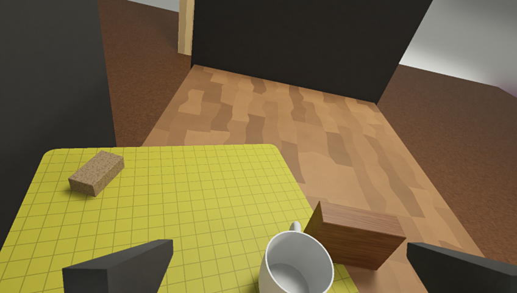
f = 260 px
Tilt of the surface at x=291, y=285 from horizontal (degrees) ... 0°
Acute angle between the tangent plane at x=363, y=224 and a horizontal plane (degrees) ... 0°
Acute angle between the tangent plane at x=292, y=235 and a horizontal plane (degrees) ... 89°
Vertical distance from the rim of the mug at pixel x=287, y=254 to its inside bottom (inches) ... 2.5 inches
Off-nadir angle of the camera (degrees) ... 54°
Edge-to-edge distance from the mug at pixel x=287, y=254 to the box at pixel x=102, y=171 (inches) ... 10.3 inches
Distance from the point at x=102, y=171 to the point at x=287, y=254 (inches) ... 11.8 inches
